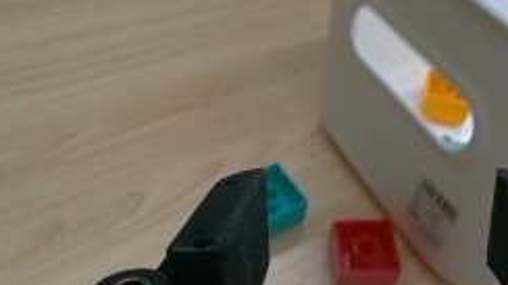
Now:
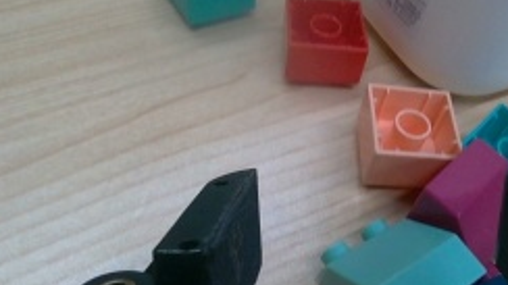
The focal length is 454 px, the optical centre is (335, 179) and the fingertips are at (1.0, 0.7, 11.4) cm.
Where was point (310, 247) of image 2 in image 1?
out of view
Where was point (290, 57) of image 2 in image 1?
[339, 276]
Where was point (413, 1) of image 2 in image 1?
[436, 234]
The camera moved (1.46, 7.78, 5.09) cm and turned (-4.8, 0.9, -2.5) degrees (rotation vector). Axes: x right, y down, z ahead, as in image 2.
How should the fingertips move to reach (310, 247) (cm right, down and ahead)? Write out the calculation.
In image 1: out of view, so can't triangulate
Depth by eye ≈ 15.2 cm
Right of the camera = (x − centre x) × depth ÷ focal length = (310 − 335) × 15.2 ÷ 454 = -0.8 cm
Down from the camera = (y − centre y) × depth ÷ focal length = (247 − 179) × 15.2 ÷ 454 = 2.3 cm
Offset = (right, down, depth) − fingertips = (-0.8, 2.3, 15.2) − (1.0, 0.7, 11.4) = (-1.8, 1.6, 3.8) cm
Between the fingers? no
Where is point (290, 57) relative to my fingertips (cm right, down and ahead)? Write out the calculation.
In image 1: (339, 276)
Lens distortion: small
Without the rotation = (339, 276) rotated by (4.8, -0.9, 2.5) degrees = (329, 237)
Shift in y = 237 − 57 = 180 px
Pixels from centre = 237 − 179 = 58 px
Depth = (focal length × move down − pixels from centre × move ahead) ÷ shift = (454 × 7.78 − 58 × 5.09) ÷ 180 = (3532.12 − 295.22) ÷ 180 = 3236.9 ÷ 180 = 18.0 cm
Right of the camera = (x − centre x) × depth ÷ focal length = (290 − 335) × 18.0 ÷ 454 = -1.8 cm
Down from the camera = (y − centre y) × depth ÷ focal length = (57 − 179) × 18.0 ÷ 454 = -4.8 cm
Offset = (right, down, depth) − fingertips = (-1.8, -4.8, 18.0) − (1.0, 0.7, 11.4) = (-2.8, -5.5, 6.6) cm
Between the fingers? no
